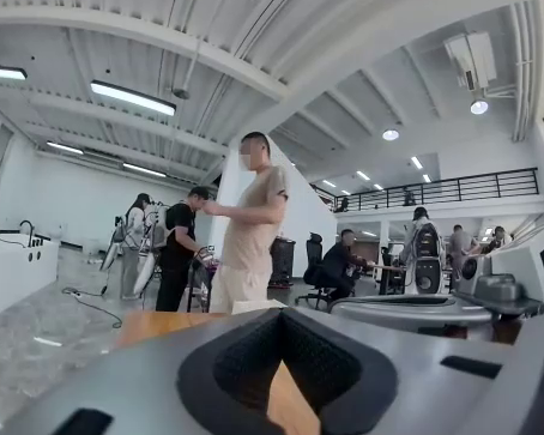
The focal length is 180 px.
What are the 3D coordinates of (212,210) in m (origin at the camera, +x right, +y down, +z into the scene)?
(-0.355, -0.044, 1.060)

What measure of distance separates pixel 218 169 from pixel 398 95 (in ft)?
21.893

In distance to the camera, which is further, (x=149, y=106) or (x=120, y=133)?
(x=120, y=133)

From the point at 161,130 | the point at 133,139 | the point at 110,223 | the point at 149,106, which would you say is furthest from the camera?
the point at 110,223

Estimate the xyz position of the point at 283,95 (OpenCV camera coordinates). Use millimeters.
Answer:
(123, -1425, 1882)

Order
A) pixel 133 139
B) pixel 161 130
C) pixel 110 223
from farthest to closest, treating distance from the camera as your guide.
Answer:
pixel 110 223 → pixel 133 139 → pixel 161 130

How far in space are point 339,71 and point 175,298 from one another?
2.724 m

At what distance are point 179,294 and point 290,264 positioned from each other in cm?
271.5

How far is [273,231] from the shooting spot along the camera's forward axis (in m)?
1.136

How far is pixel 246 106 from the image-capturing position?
2.407m

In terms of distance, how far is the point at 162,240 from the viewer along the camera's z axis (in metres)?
1.632

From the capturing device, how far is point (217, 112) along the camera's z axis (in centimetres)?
260.2

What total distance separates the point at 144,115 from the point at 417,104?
8411mm

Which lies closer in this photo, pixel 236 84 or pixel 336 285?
pixel 236 84

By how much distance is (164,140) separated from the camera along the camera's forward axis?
3689 millimetres

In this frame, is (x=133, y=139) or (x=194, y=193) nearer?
(x=194, y=193)

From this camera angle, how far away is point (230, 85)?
6.738 feet

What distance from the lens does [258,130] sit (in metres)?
2.555

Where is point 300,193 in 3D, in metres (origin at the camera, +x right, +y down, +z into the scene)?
(0.814, -0.699, 5.183)

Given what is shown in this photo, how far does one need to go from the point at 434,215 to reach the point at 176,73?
764.9cm

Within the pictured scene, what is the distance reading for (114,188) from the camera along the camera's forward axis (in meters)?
4.597

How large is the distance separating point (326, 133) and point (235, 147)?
245.03 inches

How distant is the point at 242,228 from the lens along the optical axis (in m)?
1.103
